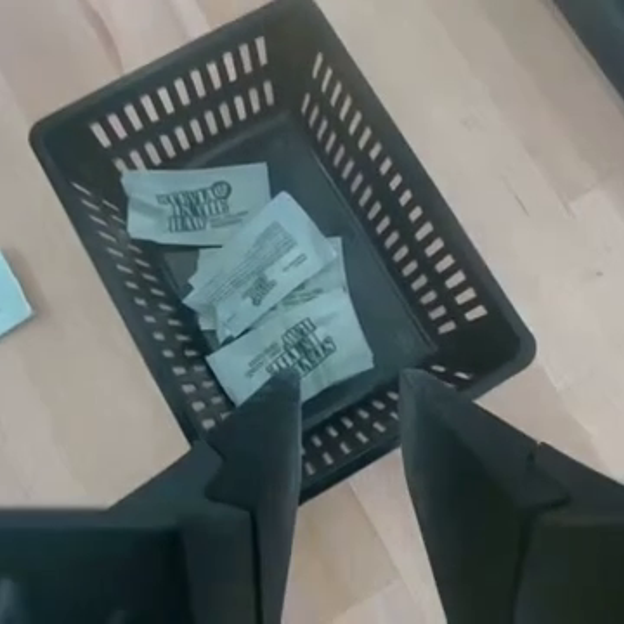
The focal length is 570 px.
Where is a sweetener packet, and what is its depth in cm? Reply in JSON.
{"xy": [193, 205], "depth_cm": 23.8}
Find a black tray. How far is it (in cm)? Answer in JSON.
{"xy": [259, 94], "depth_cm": 23.5}
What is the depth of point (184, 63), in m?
0.20
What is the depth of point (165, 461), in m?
0.23
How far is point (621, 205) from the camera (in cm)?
24.7
